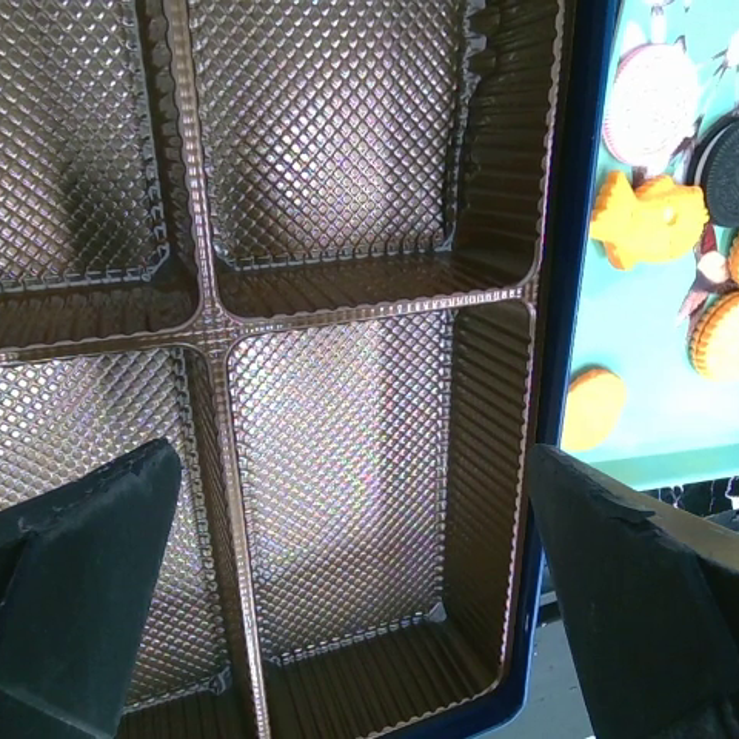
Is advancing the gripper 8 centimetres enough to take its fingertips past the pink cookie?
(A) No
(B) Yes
A
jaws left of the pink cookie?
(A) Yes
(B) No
A
